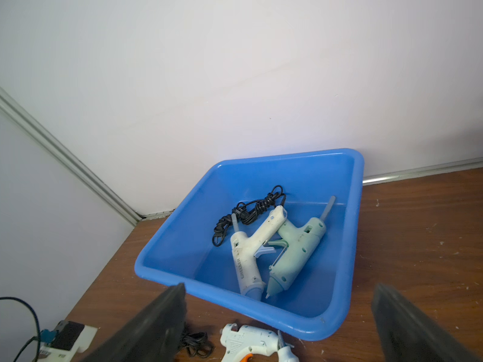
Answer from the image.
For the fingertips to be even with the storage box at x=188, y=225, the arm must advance 330 millimetres.
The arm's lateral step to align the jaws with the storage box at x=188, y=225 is 205 millimetres to the left.
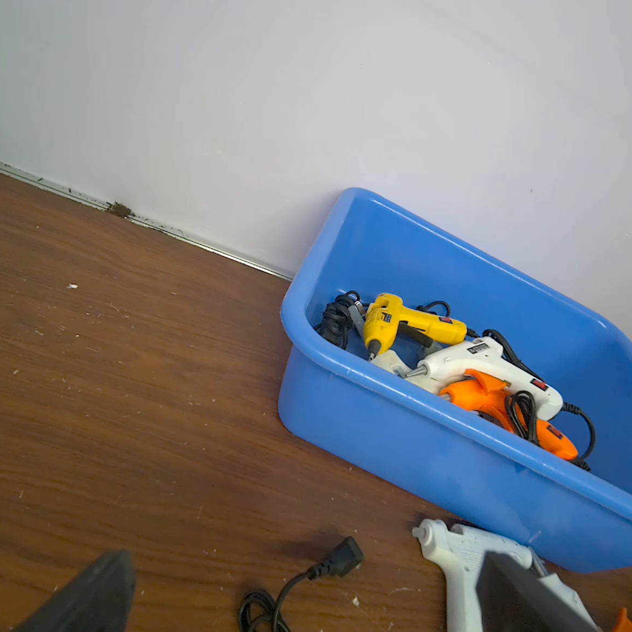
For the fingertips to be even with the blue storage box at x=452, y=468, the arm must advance 154 millimetres.
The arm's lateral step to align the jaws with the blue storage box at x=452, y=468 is 121 millimetres to the right.
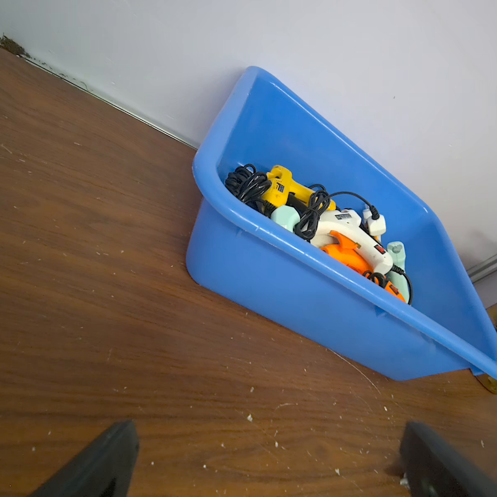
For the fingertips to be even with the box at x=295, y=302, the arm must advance 170 millimetres.
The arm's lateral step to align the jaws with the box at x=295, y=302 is 32 millimetres to the right.
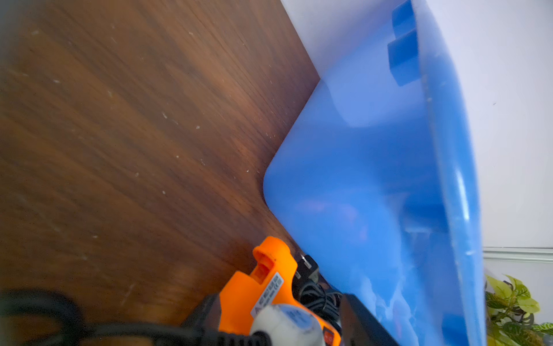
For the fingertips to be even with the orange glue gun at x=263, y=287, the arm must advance 21 millimetres.
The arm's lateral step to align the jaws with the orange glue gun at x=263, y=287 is 8 millimetres to the left.
